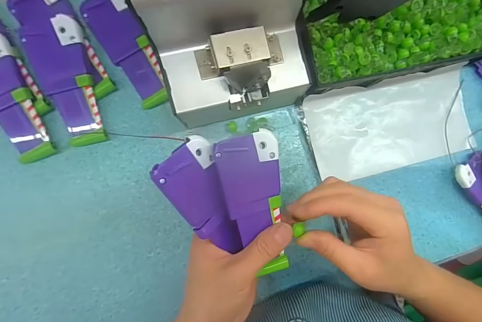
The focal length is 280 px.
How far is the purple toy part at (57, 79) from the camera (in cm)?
28.4
